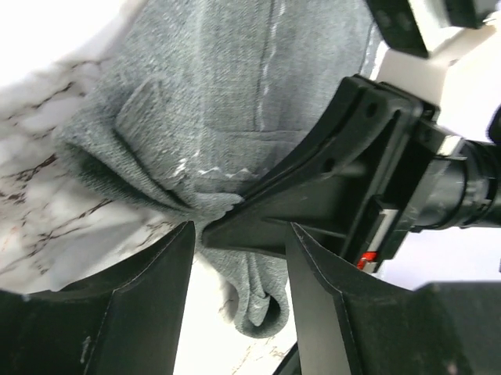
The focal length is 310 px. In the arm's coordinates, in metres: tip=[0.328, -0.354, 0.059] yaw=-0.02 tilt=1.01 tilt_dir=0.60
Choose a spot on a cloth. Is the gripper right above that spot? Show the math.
Cloth: pixel (214, 86)
Going straight down, the gripper lands at: (193, 212)
Gap right in the image: about 0.026 m
Gap up in the image: about 0.066 m
Image right, in the arm's axes = (cos(yaw), sin(yaw)) = (cos(-0.02), sin(-0.02)) = (1.000, -0.020)
Image up, in the arm's axes = (-sin(yaw), cos(yaw)) = (0.020, 1.000)
Move = gap right * image right + gap up * image up = 0.026 * (1.000, -0.020) + 0.066 * (0.020, 1.000) = (0.027, 0.065) m
Target = tip + move = (0.328, -0.354) + (0.027, 0.065) = (0.355, -0.289) m
Distance to move = sqrt(0.027^2 + 0.065^2) = 0.070 m
Lined up (within 0.02 m)? 0.070 >= 0.02, so no
